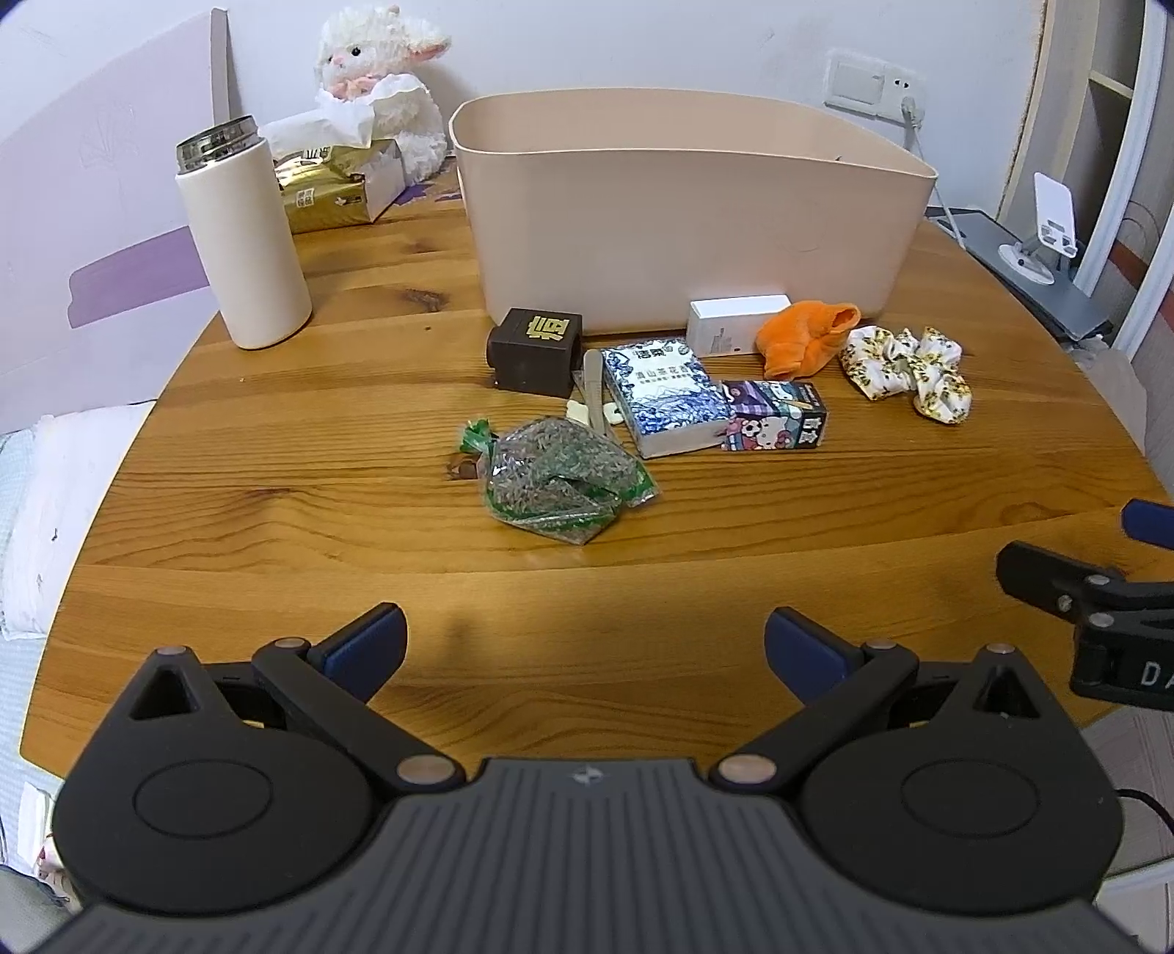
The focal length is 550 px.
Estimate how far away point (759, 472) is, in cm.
23.8
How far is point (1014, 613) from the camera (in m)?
0.185
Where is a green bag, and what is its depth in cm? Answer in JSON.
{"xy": [558, 481], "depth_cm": 20.0}
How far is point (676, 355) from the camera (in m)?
0.259
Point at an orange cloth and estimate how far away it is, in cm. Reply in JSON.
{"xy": [803, 338], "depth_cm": 26.1}
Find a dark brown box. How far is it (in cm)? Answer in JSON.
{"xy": [536, 351], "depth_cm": 25.2}
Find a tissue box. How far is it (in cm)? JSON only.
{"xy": [337, 180], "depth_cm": 40.4}
